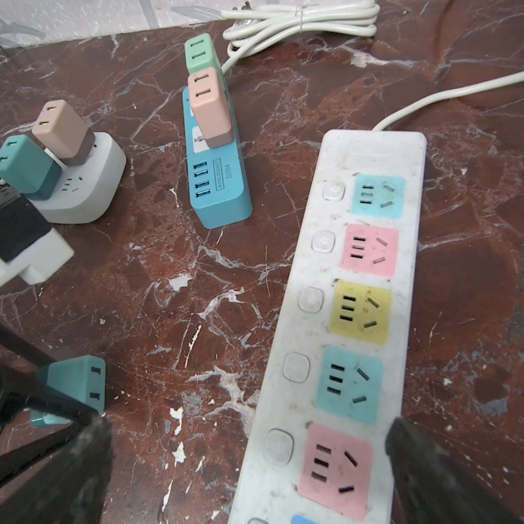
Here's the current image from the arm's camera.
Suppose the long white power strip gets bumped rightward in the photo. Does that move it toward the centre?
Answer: no
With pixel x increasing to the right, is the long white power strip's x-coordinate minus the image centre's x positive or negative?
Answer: positive
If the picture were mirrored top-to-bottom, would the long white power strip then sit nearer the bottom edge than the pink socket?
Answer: yes
